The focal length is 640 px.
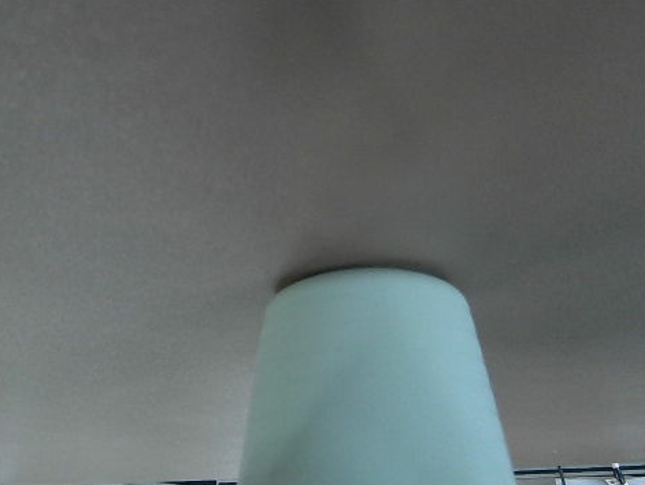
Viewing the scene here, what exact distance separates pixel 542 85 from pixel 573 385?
9.33 inches

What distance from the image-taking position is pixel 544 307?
198 millimetres

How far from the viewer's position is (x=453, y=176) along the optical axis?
0.409 feet

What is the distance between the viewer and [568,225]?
14.5 centimetres

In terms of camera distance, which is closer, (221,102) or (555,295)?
(221,102)

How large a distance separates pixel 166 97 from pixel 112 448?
44.0 centimetres

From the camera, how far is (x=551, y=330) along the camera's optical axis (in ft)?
0.721

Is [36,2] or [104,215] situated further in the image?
[104,215]

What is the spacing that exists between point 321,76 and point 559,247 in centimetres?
8.7

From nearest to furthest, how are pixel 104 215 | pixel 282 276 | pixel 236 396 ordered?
pixel 104 215, pixel 282 276, pixel 236 396

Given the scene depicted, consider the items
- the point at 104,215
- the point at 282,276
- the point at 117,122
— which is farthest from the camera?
the point at 282,276

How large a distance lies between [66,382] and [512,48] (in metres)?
0.252

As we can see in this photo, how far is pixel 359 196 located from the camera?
5.17 inches

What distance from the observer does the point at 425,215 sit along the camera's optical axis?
0.140m

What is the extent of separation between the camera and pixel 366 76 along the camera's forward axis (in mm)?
97

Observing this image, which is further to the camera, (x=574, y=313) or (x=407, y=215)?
(x=574, y=313)

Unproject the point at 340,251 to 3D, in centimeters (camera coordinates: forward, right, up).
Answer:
(15.7, 0.4, -0.2)

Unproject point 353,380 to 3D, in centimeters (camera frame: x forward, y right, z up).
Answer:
(14.1, 0.7, -3.0)

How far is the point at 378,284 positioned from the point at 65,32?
94 mm

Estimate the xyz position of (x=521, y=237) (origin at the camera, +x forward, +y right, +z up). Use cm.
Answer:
(15.1, 4.7, 0.1)

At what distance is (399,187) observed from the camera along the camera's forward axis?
128mm

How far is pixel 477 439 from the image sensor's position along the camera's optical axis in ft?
0.457

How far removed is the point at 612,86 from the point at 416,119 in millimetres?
31
